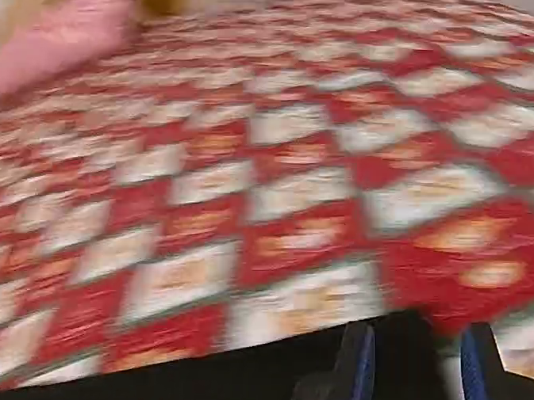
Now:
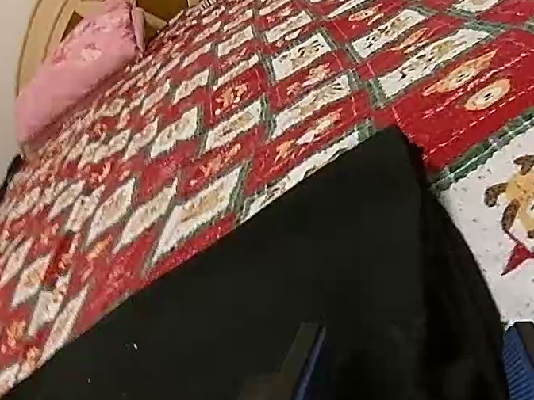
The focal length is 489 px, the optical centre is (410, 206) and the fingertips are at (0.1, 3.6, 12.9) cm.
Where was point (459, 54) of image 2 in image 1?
[462, 206]
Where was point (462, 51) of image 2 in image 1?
[466, 203]
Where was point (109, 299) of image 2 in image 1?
[74, 341]
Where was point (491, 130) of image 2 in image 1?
[489, 317]
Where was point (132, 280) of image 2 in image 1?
[108, 333]
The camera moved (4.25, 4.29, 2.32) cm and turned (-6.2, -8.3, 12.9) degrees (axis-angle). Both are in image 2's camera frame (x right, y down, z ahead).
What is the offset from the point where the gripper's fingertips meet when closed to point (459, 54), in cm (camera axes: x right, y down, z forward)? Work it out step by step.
Match in image 1: (462, 206)
Lens distortion: too large to triangulate
Depth ≈ 27.0 cm
Right of the camera ≈ 2.8 cm
Down from the camera ≈ -8.8 cm
Offset = (right, down, depth) − fingertips = (2.8, -8.8, 27.0) − (0.1, 3.6, 12.9) = (2.7, -12.4, 14.1) cm
Between the fingers? no
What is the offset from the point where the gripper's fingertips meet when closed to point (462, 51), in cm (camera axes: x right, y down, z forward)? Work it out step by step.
Match in image 1: (466, 203)
Lens distortion: too large to triangulate
Depth ≈ 26.9 cm
Right of the camera ≈ 3.0 cm
Down from the camera ≈ -8.9 cm
Offset = (right, down, depth) − fingertips = (3.0, -8.9, 26.9) − (0.1, 3.6, 12.9) = (2.9, -12.5, 14.0) cm
Between the fingers? no
